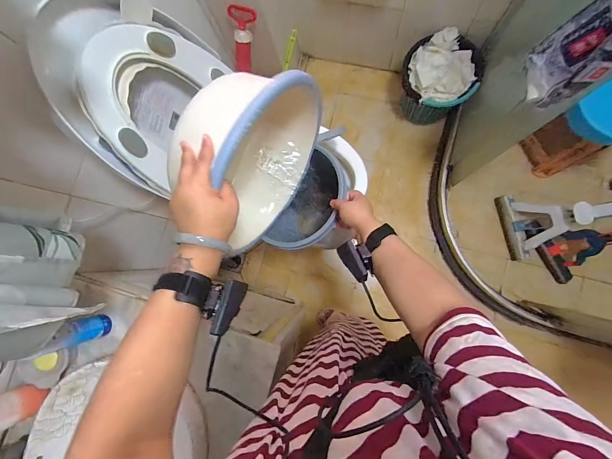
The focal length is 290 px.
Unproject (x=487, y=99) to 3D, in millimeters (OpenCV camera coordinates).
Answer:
(686, -491, 1112)

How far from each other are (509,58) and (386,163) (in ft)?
1.775

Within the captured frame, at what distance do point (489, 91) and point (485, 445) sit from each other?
4.082ft

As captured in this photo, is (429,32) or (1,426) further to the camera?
(429,32)

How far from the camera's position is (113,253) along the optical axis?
0.888m

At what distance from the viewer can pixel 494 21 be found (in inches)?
41.94

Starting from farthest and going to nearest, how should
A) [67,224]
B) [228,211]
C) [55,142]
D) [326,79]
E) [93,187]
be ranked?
[326,79] → [93,187] → [55,142] → [67,224] → [228,211]

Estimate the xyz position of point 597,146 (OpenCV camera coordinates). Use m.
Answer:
(1.084, -0.307, 1.093)

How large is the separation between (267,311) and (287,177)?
0.679 meters

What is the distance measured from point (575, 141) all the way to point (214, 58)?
4.373 feet

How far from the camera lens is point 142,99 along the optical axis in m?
0.697

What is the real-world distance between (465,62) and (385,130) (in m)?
0.390

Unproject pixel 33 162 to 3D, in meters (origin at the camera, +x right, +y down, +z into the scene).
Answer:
(-0.582, -0.144, 0.627)

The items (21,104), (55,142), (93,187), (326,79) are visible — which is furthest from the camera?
(326,79)

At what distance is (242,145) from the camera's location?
0.663m

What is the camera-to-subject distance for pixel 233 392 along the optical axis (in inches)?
24.70

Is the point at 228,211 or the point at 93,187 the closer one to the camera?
the point at 228,211

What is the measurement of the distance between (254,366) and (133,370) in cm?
41.0

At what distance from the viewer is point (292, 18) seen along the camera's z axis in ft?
3.922

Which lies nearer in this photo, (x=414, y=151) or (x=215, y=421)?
(x=215, y=421)

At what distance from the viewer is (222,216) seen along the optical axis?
0.383 metres

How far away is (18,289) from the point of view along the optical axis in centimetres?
38.5

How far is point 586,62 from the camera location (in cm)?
48.3
